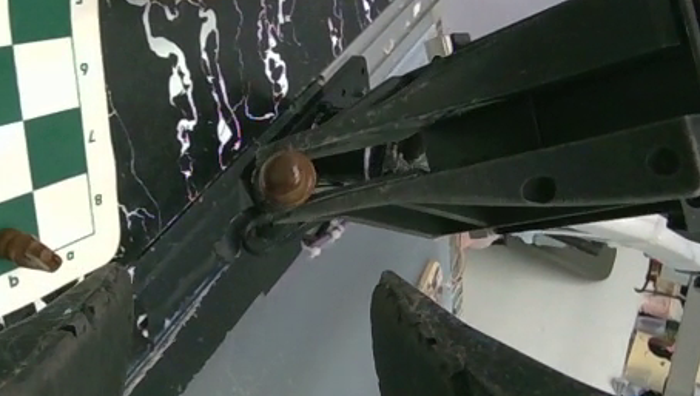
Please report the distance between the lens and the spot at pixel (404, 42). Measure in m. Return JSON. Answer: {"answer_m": 0.721}
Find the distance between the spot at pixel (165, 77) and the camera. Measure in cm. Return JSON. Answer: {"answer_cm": 40.1}
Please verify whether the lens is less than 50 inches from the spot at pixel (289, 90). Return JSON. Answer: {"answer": true}
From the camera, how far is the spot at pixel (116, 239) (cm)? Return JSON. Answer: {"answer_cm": 38.3}
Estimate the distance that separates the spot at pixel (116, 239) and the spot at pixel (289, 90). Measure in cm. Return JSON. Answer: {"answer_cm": 20.7}
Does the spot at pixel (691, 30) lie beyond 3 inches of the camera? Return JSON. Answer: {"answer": true}
